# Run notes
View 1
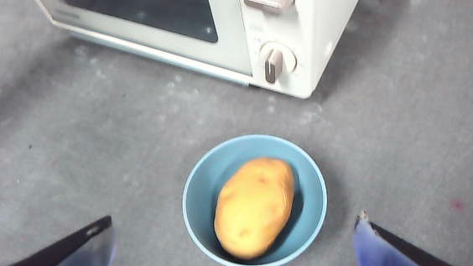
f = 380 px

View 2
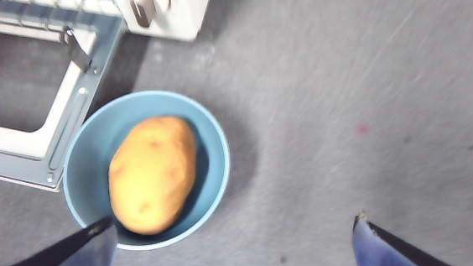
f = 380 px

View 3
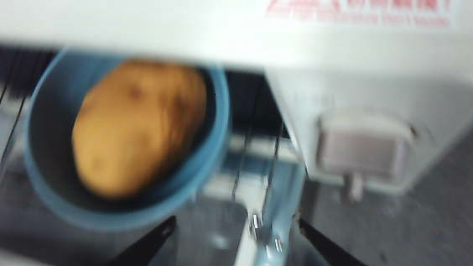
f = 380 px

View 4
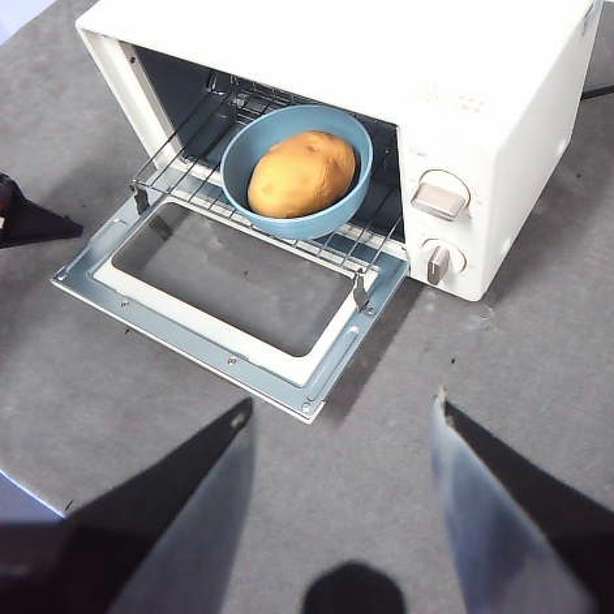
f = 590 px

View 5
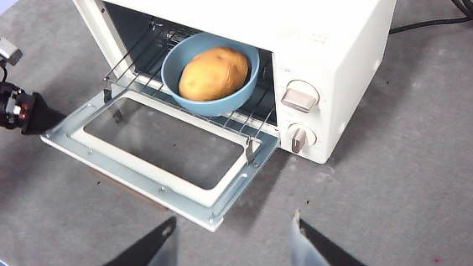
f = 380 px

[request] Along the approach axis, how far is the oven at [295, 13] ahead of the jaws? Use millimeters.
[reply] 296
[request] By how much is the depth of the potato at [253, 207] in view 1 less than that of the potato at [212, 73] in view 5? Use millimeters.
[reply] 137
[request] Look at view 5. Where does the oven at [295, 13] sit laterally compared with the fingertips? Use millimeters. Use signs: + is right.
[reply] 63
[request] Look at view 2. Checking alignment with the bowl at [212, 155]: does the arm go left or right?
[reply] left
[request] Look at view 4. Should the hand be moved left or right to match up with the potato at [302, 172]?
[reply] left
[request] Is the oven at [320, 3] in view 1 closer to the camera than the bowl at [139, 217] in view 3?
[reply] No.
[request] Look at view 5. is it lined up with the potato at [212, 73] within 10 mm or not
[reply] No.
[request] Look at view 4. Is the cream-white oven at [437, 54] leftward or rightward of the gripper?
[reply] right
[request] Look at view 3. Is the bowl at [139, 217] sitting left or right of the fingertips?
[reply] left
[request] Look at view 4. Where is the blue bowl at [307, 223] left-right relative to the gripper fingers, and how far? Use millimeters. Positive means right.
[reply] -27
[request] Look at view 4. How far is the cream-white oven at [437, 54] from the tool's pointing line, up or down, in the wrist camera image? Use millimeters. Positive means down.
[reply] -82
